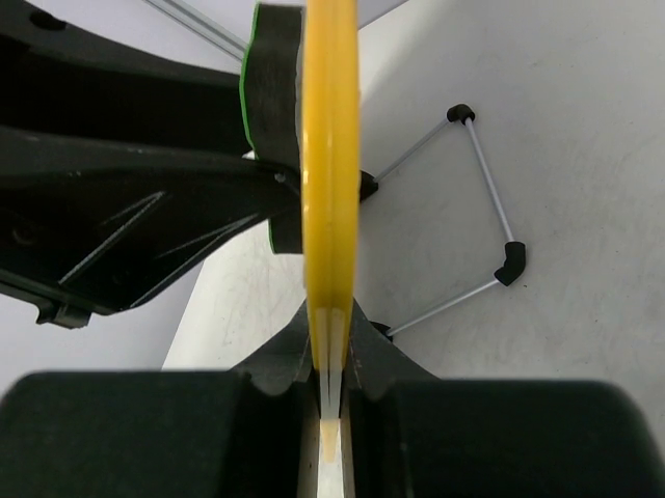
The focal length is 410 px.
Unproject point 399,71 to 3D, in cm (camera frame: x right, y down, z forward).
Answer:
(6.7, -18.8, 41.3)

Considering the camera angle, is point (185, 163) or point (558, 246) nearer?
point (185, 163)

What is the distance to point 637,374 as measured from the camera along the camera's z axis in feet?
0.546

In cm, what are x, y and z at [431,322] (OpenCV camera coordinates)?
(6.4, 4.4, 26.4)

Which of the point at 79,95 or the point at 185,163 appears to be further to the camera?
the point at 79,95

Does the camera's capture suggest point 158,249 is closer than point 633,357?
Yes

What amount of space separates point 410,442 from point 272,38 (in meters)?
0.103

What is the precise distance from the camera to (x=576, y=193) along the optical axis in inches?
8.43

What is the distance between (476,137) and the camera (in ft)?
0.947

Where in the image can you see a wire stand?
[508, 260]

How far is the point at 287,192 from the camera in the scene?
11.7 cm

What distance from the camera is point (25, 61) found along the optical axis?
11.8cm

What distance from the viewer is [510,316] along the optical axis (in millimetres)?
221

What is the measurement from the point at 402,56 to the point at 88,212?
0.388 meters

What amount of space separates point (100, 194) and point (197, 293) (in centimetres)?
65.9

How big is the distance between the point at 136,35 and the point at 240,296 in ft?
1.645

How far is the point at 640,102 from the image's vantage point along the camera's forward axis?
0.667 ft

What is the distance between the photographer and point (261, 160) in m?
0.113
